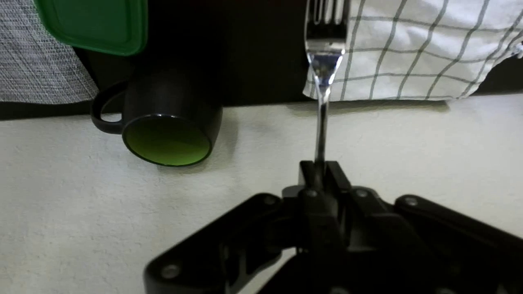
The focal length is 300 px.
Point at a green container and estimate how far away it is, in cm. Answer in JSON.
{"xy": [100, 25], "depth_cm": 27.5}
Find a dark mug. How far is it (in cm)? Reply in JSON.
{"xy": [168, 125], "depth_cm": 29.4}
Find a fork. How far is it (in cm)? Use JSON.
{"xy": [320, 27], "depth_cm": 15.6}
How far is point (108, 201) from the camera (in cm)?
34.6
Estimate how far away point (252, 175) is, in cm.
36.4
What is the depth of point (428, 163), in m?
0.373
